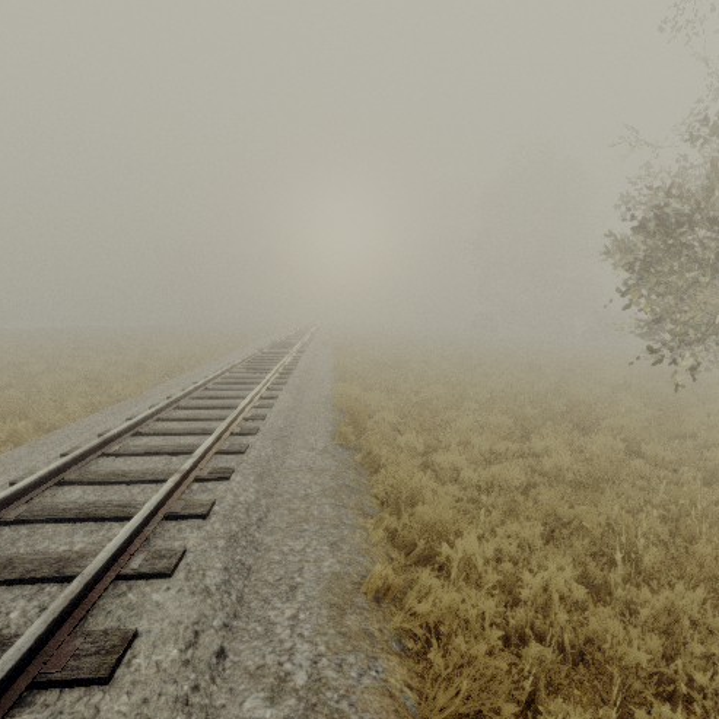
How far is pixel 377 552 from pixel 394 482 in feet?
5.02

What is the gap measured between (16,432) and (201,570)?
6.50 meters

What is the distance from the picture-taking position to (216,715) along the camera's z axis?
2.60 metres

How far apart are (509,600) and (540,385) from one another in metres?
11.9

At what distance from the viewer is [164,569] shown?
3779mm

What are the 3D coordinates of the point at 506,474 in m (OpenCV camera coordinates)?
(2.18, 1.71, 6.62)

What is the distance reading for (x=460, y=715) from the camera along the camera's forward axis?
2.82 metres

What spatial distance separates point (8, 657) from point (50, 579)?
1.20 metres

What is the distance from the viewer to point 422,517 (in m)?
5.29

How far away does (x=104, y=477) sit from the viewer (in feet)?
19.3

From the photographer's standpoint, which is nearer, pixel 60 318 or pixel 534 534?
pixel 534 534

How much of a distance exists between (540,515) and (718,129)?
9.83m

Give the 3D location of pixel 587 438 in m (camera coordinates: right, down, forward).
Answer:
(4.99, 1.74, 9.76)

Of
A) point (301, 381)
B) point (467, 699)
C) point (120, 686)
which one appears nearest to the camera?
point (120, 686)

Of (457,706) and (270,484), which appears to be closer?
(457,706)

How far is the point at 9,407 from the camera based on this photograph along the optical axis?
1120 cm

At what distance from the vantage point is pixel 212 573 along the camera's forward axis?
3855 mm

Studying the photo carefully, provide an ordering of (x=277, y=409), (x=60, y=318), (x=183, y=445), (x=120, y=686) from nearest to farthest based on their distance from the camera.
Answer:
(x=120, y=686) < (x=183, y=445) < (x=277, y=409) < (x=60, y=318)

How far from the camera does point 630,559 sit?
4903 mm
